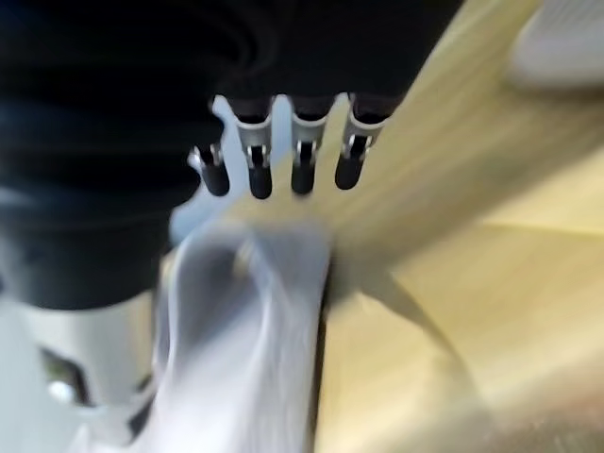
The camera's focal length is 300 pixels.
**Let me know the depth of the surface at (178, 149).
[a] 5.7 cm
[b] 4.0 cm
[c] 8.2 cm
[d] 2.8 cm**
[a]

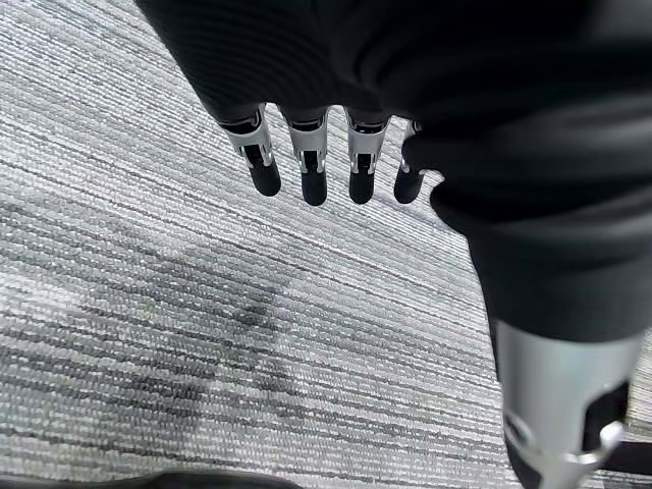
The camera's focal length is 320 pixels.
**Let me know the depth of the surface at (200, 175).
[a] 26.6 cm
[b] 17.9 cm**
[a]

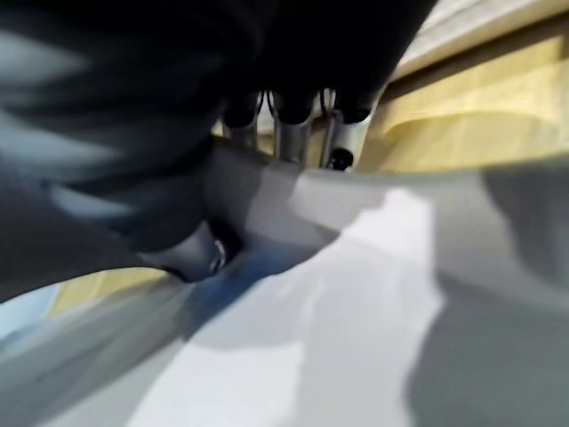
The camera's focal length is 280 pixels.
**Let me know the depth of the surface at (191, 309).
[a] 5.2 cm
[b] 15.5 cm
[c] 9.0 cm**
[c]

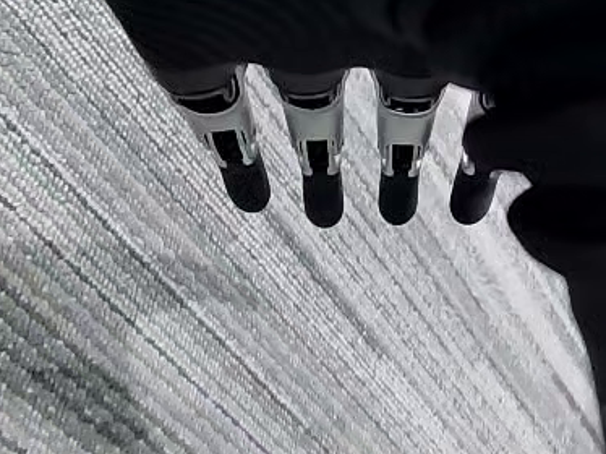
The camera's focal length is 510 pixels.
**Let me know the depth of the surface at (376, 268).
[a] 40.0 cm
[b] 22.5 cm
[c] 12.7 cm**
[a]

